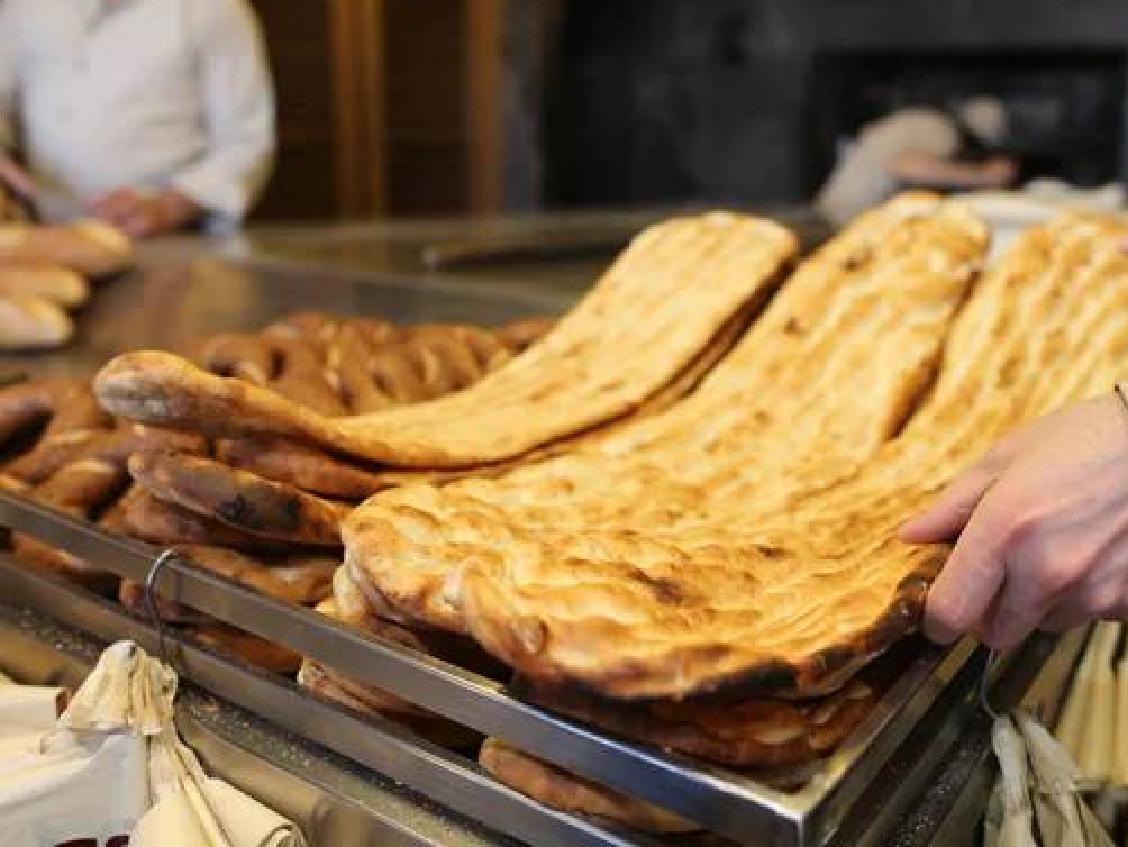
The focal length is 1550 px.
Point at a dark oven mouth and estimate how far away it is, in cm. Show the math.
Location: (1023, 82)
Endpoints: (810, 95), (1126, 111)
Size in pixels = √((1126 - 810)² + (111 - 95)²) = 316 px
True size ≈ 81.8 cm
Distance = focal length · true size / size in pixels = 1550 · 81.8 / 316 = 401.2 cm
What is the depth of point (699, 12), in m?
4.249
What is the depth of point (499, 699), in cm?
96.8
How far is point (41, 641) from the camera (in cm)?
112.3
